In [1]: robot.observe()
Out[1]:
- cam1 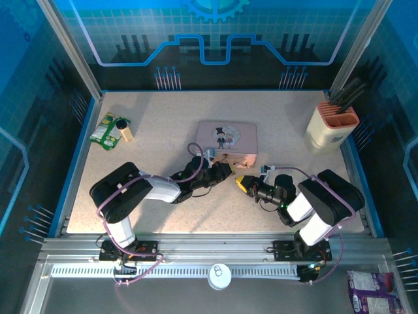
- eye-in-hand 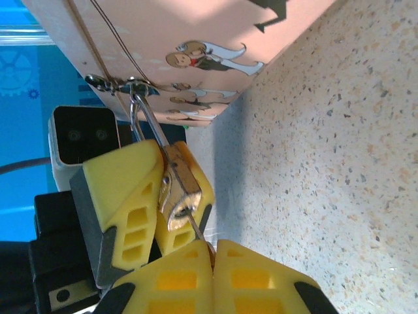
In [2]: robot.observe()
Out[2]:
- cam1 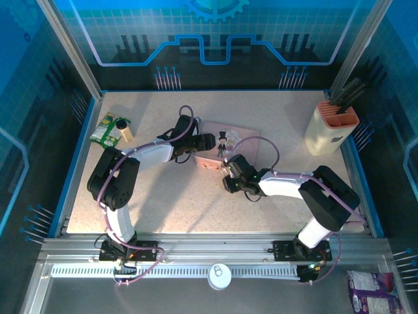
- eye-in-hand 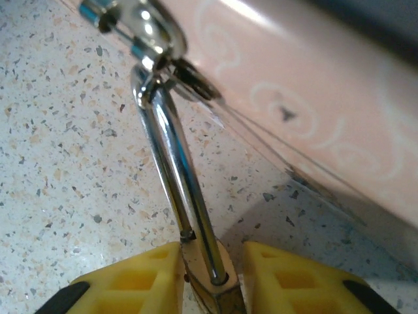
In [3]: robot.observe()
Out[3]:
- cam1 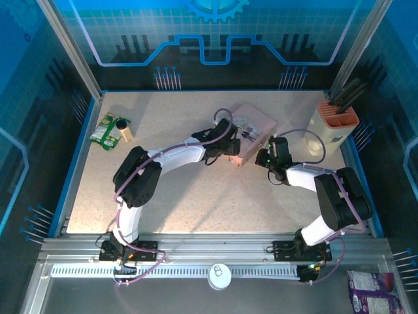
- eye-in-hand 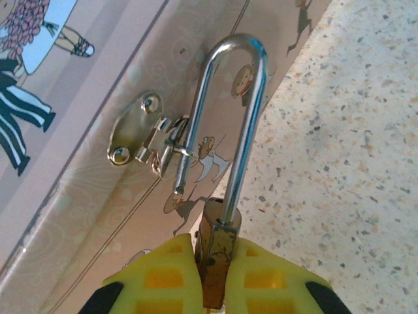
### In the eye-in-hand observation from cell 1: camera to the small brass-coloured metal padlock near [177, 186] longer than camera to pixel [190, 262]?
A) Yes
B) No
A)

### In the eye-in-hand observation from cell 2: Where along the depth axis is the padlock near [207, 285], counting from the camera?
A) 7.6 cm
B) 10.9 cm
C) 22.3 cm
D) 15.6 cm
A)

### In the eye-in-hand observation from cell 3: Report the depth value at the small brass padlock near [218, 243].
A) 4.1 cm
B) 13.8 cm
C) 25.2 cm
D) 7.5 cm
D)

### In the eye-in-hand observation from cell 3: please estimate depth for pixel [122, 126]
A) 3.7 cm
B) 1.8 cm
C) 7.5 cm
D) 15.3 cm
C)

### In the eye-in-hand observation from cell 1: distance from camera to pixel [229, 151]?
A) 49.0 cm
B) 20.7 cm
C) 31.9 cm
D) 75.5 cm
C)

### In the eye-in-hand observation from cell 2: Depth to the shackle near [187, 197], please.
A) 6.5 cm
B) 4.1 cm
A)

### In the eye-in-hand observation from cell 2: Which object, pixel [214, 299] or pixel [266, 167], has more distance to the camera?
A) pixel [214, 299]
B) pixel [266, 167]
B)

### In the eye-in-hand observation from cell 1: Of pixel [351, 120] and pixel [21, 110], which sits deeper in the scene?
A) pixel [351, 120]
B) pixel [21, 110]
B)

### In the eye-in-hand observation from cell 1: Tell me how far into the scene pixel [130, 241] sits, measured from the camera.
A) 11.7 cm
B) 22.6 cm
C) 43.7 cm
A)

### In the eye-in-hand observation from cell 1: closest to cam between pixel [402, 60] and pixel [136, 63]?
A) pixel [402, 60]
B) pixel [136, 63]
A)

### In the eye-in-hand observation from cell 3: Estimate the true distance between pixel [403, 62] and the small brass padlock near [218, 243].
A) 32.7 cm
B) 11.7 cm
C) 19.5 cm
B)

